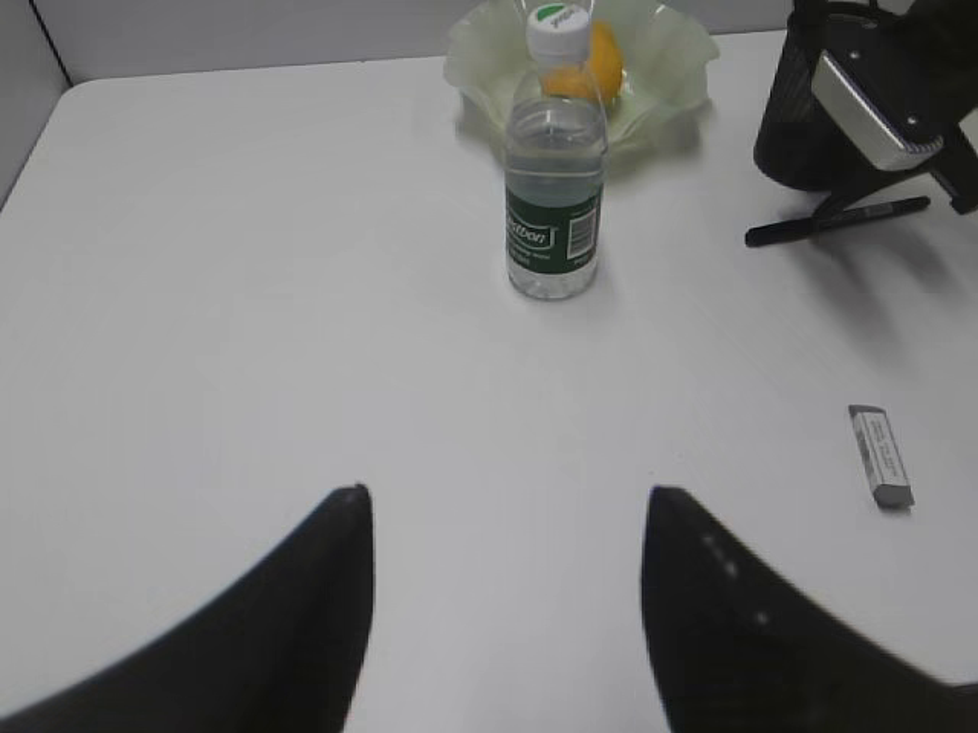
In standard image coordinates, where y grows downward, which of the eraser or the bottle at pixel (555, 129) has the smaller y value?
The bottle.
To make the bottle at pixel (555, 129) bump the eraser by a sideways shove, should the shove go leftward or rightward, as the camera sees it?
Rightward.
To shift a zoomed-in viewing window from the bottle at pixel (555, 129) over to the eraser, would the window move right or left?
Right.
